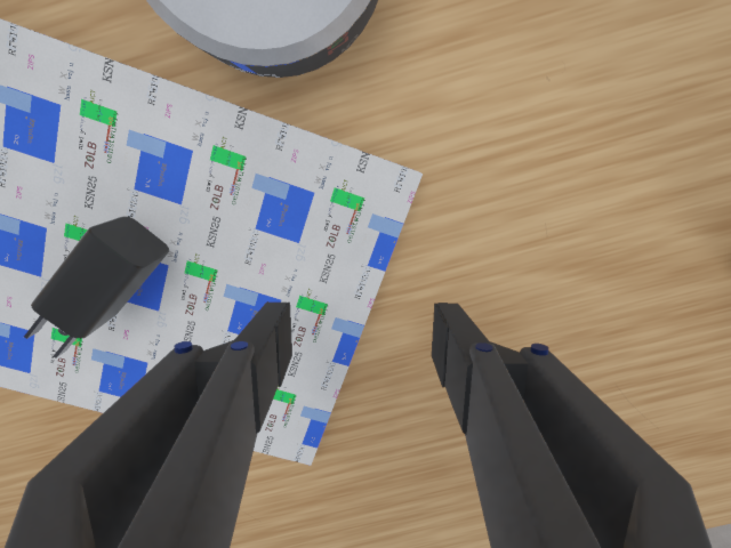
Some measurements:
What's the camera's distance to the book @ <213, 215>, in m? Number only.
0.169

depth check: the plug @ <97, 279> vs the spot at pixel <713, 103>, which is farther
spot at pixel <713, 103>

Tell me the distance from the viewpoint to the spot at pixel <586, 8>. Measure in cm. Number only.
15.8

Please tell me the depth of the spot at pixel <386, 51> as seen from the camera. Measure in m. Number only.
0.160

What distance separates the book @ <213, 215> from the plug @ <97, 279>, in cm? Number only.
4.8

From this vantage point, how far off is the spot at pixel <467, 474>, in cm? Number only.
22.8

